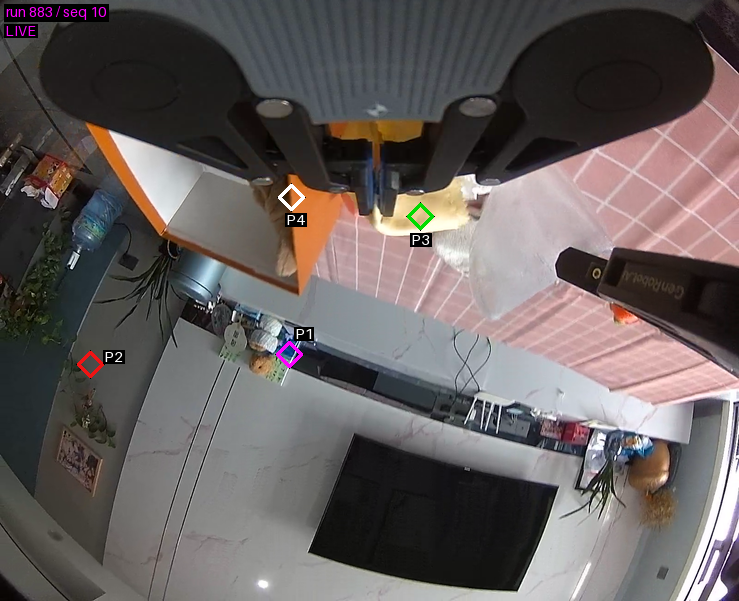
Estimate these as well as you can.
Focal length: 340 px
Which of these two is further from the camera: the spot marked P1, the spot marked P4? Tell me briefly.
Farther: the spot marked P1
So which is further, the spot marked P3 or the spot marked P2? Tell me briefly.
the spot marked P2
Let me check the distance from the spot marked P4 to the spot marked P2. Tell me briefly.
It comes to 2.382 m.
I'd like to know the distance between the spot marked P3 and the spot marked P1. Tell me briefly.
That's roughly 1.755 m.
